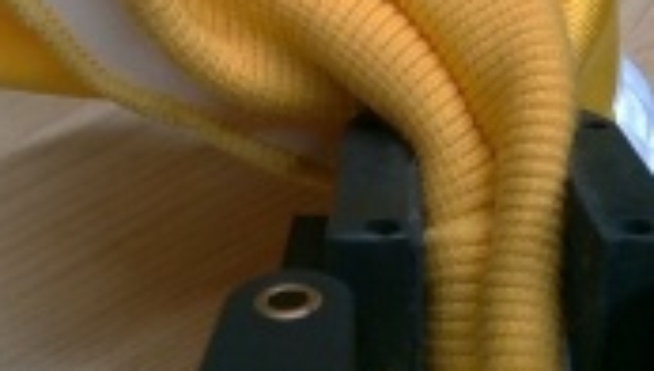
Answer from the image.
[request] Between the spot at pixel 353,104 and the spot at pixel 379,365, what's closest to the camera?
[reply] The spot at pixel 379,365
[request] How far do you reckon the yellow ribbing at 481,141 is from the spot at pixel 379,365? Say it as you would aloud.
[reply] Three centimetres
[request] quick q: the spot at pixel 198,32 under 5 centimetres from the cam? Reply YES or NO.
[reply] NO
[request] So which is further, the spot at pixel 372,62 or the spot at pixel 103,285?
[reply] The spot at pixel 103,285
